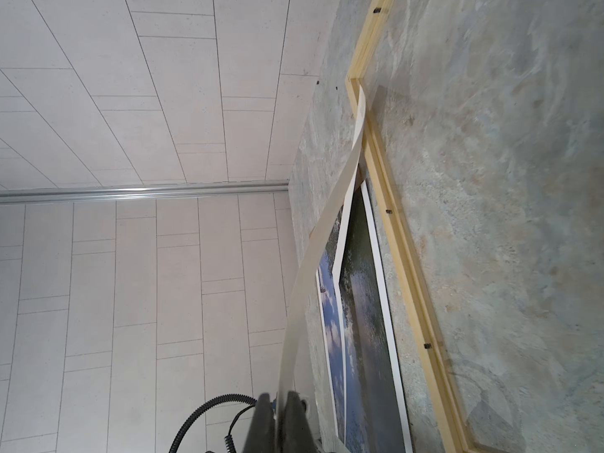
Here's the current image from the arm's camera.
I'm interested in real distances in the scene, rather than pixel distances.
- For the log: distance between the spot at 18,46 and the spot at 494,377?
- 0.775 m
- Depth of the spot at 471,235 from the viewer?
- 0.233 m
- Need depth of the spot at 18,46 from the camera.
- 0.462 m
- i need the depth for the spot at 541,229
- 0.184 m
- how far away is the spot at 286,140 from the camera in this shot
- 0.805 m
